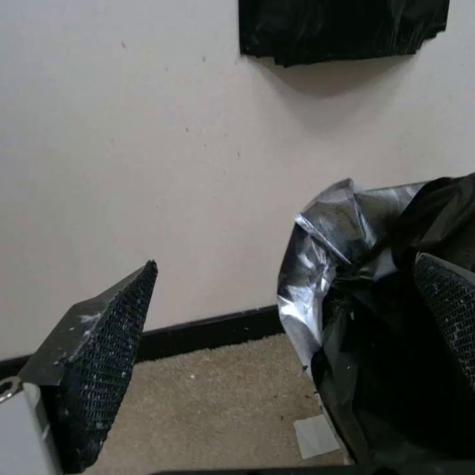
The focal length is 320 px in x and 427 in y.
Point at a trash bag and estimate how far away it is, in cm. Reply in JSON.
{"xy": [297, 31], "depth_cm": 44.3}
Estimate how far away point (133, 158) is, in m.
0.491
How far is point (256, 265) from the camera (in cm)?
59.8
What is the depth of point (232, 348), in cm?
63.7
